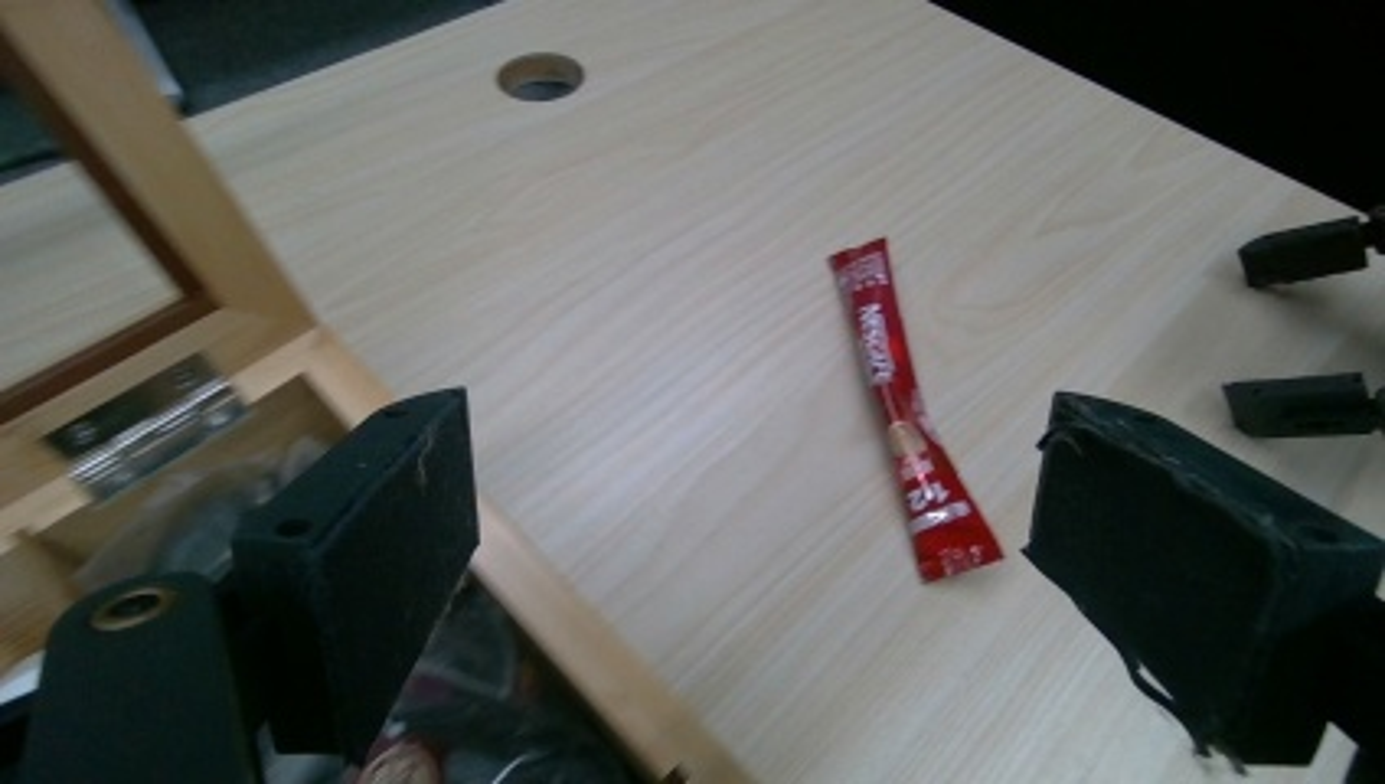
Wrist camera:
Any idea how wide the metal hinge @ <142, 429> is? Tell me briefly. Answer: A gripper closing on the metal hinge @ <142, 429> needs an opening of about 2.0 cm.
What's the straight distance from the red Nescafe stick sachet @ <948, 530> over to the metal hinge @ <142, 429>? Tell me briefly. Answer: From the red Nescafe stick sachet @ <948, 530> to the metal hinge @ <142, 429> it is 23.8 cm.
